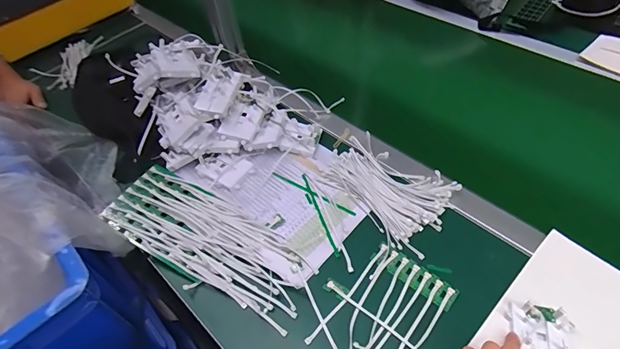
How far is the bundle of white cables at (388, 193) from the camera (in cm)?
56.2
